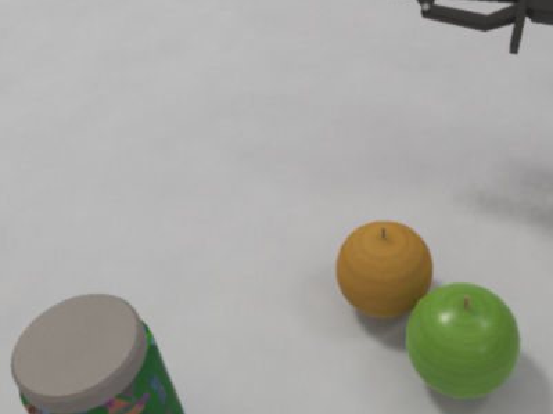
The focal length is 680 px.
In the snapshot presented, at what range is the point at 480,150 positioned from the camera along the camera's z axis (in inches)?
22.90

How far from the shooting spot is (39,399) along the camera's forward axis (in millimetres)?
330

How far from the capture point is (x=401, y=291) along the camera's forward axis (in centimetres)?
43.2

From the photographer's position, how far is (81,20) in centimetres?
83.3

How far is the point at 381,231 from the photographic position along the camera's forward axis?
1.432 feet

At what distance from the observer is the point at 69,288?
1.735 ft

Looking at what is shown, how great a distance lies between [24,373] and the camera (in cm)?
33.9

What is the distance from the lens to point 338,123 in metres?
0.63

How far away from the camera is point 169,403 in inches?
15.00
